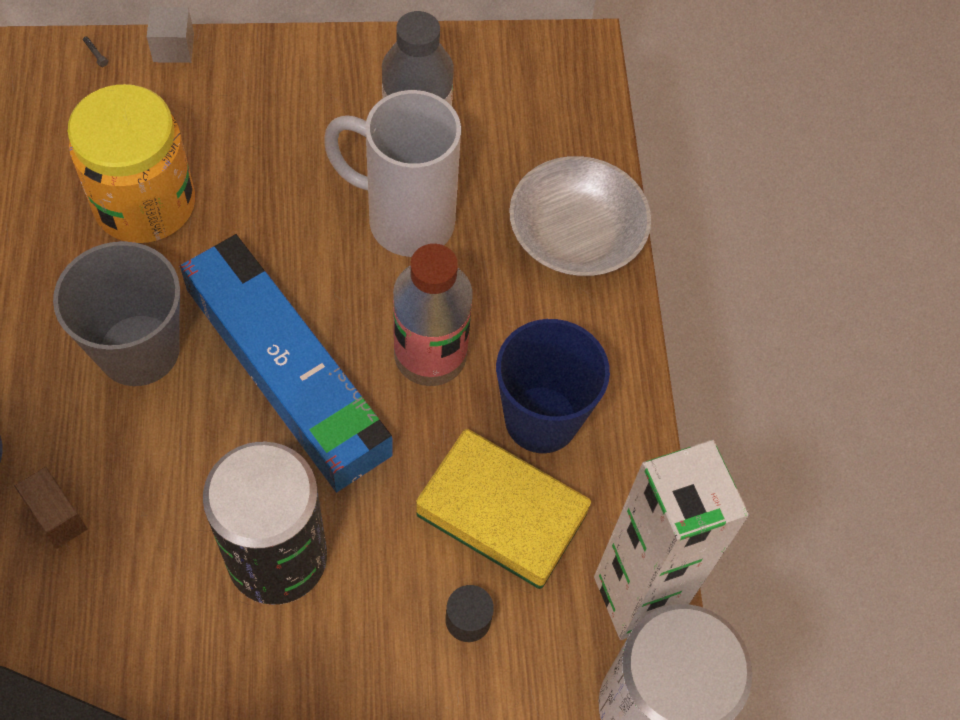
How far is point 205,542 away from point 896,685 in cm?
104.3

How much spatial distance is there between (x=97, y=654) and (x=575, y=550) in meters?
0.317

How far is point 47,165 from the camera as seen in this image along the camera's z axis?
994 mm

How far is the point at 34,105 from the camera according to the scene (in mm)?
1019

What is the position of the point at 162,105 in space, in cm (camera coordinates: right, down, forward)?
(-22.0, -17.7, 90.3)

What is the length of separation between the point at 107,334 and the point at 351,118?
0.232 meters

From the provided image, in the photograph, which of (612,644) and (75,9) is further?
(75,9)

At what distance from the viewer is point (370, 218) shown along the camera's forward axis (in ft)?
3.179

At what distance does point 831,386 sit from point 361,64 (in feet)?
3.166

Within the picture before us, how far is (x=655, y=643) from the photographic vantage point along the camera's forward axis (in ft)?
2.422

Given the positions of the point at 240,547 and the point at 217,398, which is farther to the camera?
the point at 217,398

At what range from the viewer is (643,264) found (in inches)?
38.66

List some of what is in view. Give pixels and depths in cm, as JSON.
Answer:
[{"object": "block", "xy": [51, 507], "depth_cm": 83.7}, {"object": "box", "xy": [669, 534], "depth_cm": 68.2}]

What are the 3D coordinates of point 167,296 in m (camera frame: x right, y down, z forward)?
(-0.216, -0.044, 0.899)

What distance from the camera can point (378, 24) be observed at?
107.4 centimetres

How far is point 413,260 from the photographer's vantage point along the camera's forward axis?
2.715 feet

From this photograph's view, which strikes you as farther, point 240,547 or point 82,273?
point 82,273

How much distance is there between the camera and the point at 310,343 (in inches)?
35.27
